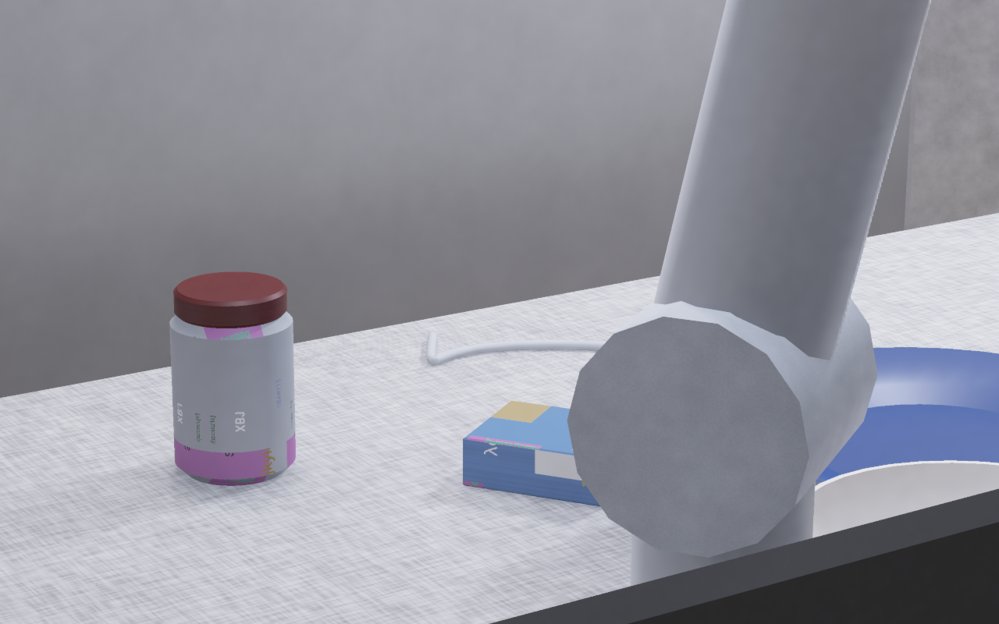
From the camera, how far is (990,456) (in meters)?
1.381

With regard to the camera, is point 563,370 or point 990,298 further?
point 990,298

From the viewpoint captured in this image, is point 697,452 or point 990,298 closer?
point 697,452

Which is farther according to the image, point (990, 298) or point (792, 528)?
point (990, 298)

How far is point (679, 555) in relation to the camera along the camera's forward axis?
99.7 cm

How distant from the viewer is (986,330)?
5.317 feet

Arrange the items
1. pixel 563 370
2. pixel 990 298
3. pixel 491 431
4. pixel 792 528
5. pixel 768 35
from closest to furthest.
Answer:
pixel 768 35 → pixel 792 528 → pixel 491 431 → pixel 563 370 → pixel 990 298

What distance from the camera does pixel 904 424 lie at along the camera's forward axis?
1.432 meters

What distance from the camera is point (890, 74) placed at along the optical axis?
931 millimetres

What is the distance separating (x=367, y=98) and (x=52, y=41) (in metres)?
0.251

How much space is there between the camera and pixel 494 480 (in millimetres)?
1337

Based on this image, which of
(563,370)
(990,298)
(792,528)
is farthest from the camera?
(990,298)

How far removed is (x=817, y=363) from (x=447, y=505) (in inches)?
15.26

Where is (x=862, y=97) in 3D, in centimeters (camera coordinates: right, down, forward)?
(13.7, -8.1, 92.8)

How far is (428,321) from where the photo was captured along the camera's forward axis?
1634mm

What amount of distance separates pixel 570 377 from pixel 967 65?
10.527 ft

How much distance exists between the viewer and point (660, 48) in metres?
1.927

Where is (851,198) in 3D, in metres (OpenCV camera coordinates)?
(0.135, -0.044, 0.945)

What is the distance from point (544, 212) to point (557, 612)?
1.251 meters

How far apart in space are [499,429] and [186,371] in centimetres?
17.4

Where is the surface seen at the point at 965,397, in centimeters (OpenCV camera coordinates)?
(27.8, 5.1, 147.0)

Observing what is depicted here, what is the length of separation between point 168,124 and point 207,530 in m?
0.497

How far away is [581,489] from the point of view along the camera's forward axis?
4.325 feet
